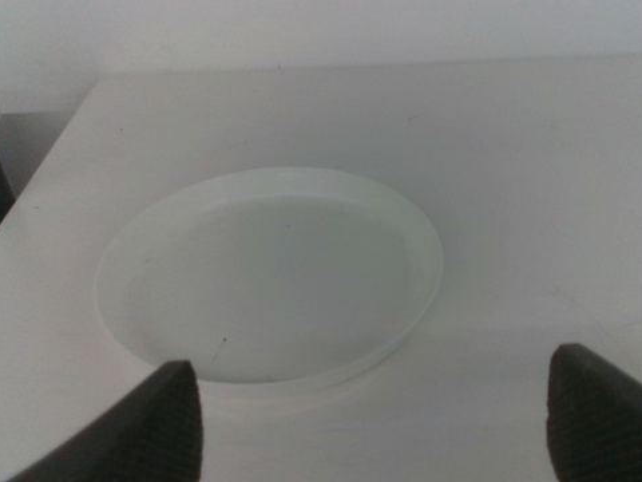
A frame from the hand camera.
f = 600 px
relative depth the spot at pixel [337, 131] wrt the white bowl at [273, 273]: 14.6 centimetres
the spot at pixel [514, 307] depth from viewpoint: 31.9 centimetres
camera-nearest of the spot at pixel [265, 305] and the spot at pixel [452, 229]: The spot at pixel [265, 305]
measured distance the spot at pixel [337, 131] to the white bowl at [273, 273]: 18.7 centimetres
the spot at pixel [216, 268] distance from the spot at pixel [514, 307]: 17.0 centimetres
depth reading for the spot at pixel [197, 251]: 37.1 centimetres
